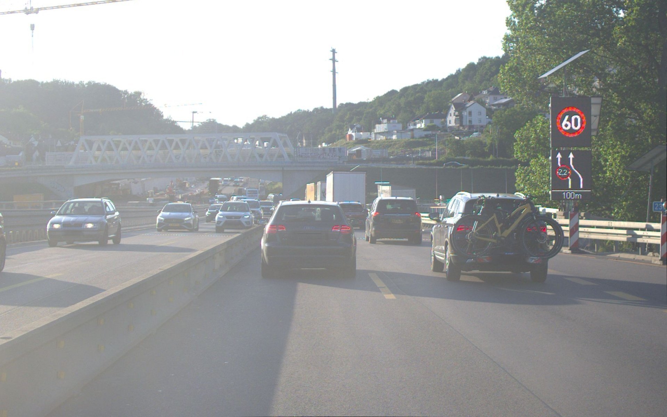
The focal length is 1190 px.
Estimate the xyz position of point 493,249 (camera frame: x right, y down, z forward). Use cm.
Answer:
(269, 74, 1979)

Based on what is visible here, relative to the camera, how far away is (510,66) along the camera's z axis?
77.2m

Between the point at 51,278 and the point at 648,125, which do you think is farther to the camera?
the point at 648,125

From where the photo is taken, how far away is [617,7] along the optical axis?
73.6 metres

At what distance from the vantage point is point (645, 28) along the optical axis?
216ft

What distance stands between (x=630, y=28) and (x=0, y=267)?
48246mm

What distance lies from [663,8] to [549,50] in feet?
29.4

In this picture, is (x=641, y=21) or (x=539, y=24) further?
(x=539, y=24)

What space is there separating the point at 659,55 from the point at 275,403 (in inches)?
2795

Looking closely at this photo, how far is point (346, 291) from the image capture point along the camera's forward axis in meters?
18.8

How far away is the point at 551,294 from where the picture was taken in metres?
18.8

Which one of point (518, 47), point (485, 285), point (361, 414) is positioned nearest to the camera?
point (361, 414)

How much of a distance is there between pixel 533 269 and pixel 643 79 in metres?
57.7

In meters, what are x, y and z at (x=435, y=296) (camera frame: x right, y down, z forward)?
(1.56, 1.38, 17.88)

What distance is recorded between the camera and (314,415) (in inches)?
322

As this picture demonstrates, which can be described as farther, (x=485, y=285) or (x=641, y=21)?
(x=641, y=21)

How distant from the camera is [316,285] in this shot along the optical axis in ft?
65.8

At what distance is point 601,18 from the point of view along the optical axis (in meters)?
73.5

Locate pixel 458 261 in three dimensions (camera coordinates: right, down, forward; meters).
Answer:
(2.26, 1.01, 21.12)

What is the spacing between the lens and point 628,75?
73909 mm

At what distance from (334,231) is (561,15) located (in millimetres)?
55173

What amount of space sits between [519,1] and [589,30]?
5.41 metres

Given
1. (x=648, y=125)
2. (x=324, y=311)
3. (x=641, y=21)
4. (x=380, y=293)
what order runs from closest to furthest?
(x=324, y=311) < (x=380, y=293) < (x=641, y=21) < (x=648, y=125)
